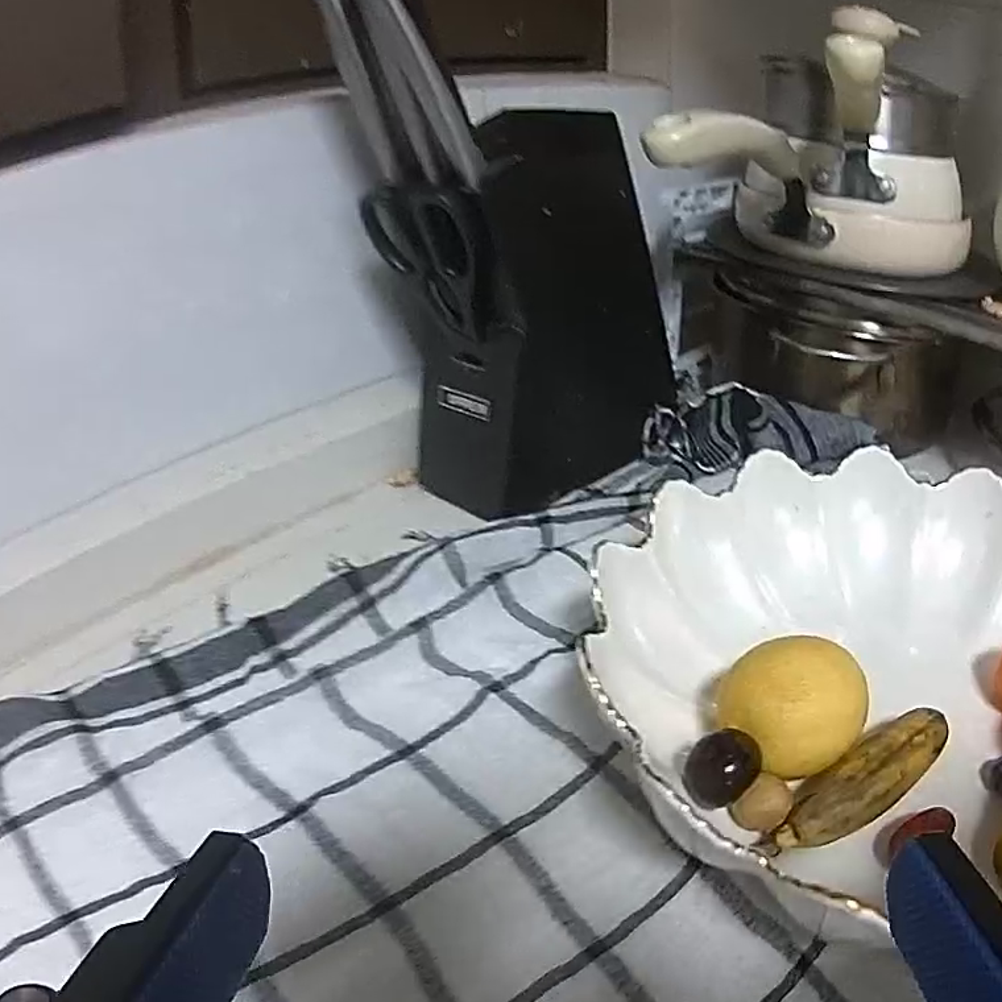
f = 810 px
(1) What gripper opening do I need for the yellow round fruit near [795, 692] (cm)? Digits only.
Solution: 5.3
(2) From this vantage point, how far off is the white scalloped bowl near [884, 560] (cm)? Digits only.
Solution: 39.9
